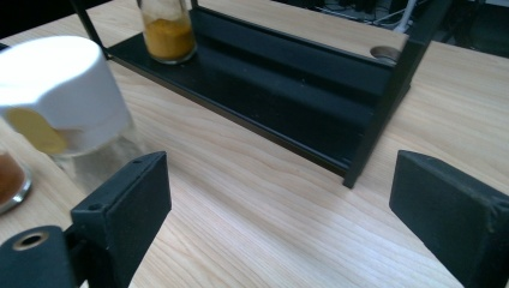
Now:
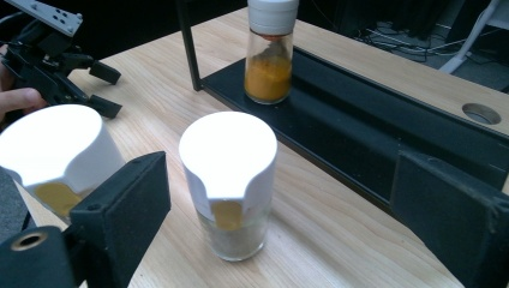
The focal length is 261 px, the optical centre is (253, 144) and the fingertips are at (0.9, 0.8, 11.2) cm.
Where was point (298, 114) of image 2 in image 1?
[204, 70]
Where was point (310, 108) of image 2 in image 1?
[217, 63]
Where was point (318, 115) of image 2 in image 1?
[224, 68]
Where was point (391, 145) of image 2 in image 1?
[294, 87]
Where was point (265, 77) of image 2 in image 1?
[163, 33]
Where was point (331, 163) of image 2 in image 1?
[231, 108]
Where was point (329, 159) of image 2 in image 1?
[229, 104]
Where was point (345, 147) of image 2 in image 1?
[247, 92]
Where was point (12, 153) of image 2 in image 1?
out of view
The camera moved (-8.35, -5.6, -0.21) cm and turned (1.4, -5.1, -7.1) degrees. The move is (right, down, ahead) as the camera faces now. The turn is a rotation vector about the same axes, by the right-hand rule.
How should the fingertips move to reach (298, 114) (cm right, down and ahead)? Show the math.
In image 1: (204, 70)
Lens distortion: small
With the camera's turn undone = (204, 70) rotated by (-1.4, 5.1, 7.1) degrees = (237, 74)
Shift in x = 237 - 298 = -61 px
Pixels from centre = 237 - 253 = -16 px
Depth = (focal length × move right - pixels from centre × move ahead) / shift = (261 × (-8.35) - (-16) × (-0.21)) / (-61) = (-2179.35 - 3.36) / (-61) = -2182.71 / (-61) = 35.8 cm
Right of the camera = (x - centre x) × depth / focal length = (298 - 253) × 35.8 / 261 = 6.2 cm
Down from the camera = (y - centre y) × depth / focal length = (114 - 144) × 35.8 / 261 = -4.1 cm
Offset = (right, down, depth) - fingertips = (6.2, -4.1, 35.8) - (0.9, 0.8, 11.2) = (5.3, -4.9, 24.6) cm
Between the fingers? no
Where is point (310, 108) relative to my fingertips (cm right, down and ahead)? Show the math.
In image 1: (217, 63)
Lens distortion: small
With the camera's turn undone = (217, 63) rotated by (-1.4, 5.1, 7.1) degrees = (250, 68)
Shift in x = 250 - 310 = -60 px
Pixels from centre = 250 - 253 = -3 px
Depth = (focal length × move right - pixels from centre × move ahead) / shift = (261 × (-8.35) - (-3) × (-0.21)) / (-60) = (-2179.35 - 0.63) / (-60) = -2179.98 / (-60) = 36.3 cm
Right of the camera = (x - centre x) × depth / focal length = (310 - 253) × 36.3 / 261 = 7.9 cm
Down from the camera = (y - centre y) × depth / focal length = (108 - 144) × 36.3 / 261 = -5.0 cm
Offset = (right, down, depth) - fingertips = (7.9, -5.0, 36.3) - (0.9, 0.8, 11.2) = (7.0, -5.8, 25.1) cm
Between the fingers? no
